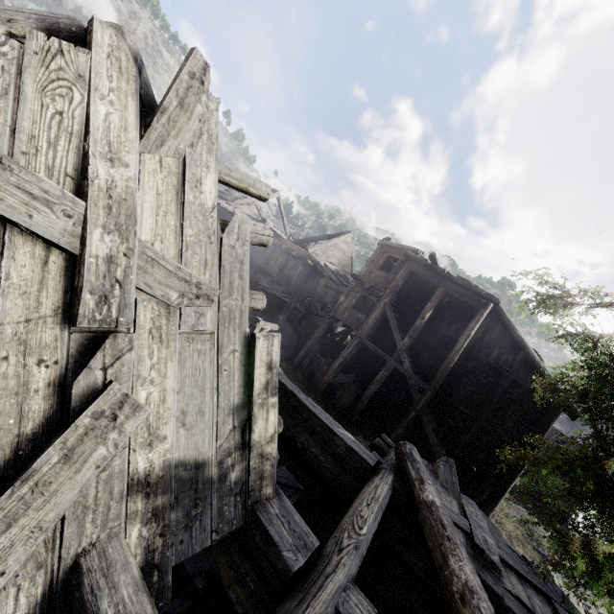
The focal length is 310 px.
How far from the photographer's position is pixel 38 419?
2.05 meters

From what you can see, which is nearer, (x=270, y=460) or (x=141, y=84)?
(x=141, y=84)

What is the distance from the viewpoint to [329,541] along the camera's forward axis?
3562 millimetres

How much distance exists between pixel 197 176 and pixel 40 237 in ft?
4.82

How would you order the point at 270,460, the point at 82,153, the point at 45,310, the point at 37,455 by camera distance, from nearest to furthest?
the point at 37,455 → the point at 45,310 → the point at 82,153 → the point at 270,460

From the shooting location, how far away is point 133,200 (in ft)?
8.39

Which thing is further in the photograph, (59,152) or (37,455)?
(59,152)

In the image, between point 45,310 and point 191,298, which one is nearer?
point 45,310

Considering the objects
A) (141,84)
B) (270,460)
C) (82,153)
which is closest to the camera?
(82,153)

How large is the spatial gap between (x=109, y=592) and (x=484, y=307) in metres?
16.9

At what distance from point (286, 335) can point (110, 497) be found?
1971cm

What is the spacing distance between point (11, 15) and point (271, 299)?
20.4 meters

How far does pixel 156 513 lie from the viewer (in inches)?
100

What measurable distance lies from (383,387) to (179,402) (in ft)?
57.4

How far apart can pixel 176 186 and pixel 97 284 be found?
1219 millimetres

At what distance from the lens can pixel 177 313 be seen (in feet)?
9.26

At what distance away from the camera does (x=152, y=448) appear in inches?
100

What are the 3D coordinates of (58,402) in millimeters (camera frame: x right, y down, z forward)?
(-1730, 663, 2133)

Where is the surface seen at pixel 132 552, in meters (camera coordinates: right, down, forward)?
(-1.35, 1.90, 2.38)

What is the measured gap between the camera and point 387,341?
63.3 feet

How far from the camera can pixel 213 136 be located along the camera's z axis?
129 inches

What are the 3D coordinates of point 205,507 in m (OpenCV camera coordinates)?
(-0.95, 1.88, 2.88)

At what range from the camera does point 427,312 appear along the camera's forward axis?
1647cm
